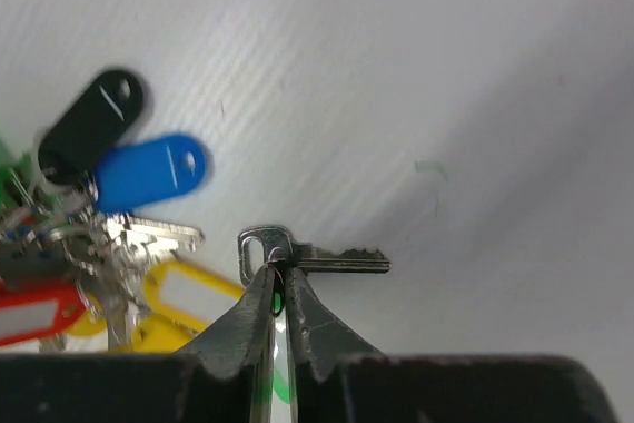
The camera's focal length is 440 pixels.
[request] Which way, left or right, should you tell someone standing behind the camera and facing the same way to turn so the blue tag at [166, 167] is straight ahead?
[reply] left
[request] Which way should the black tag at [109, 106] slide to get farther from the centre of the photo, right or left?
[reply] left
